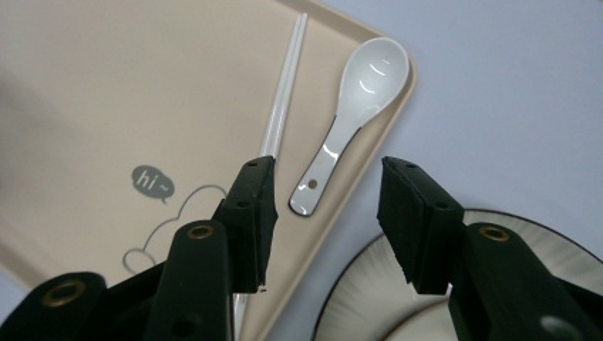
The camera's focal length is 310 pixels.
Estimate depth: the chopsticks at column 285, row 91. 22 centimetres
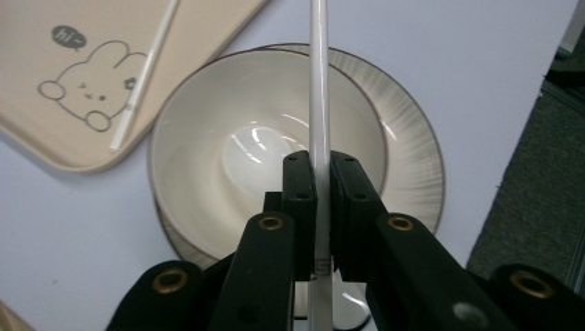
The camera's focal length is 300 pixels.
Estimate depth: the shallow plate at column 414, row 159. 20 centimetres
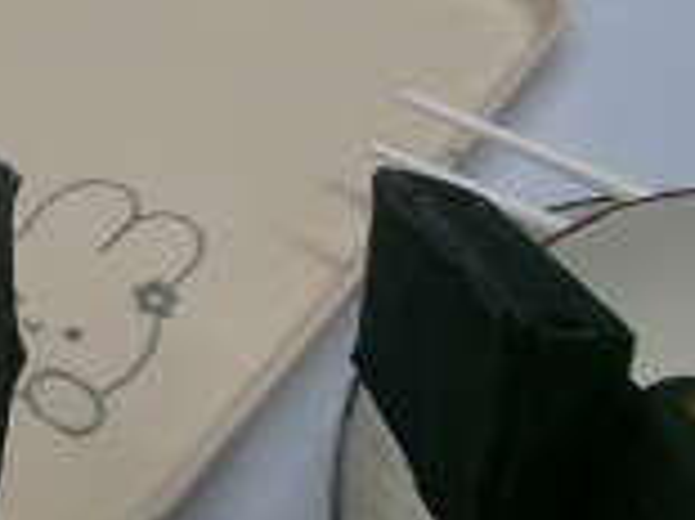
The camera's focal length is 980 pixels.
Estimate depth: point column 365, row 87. 31 centimetres
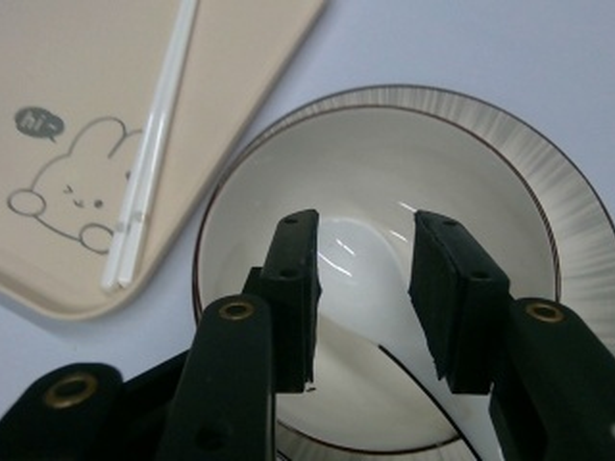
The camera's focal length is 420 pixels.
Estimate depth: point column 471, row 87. 24 centimetres
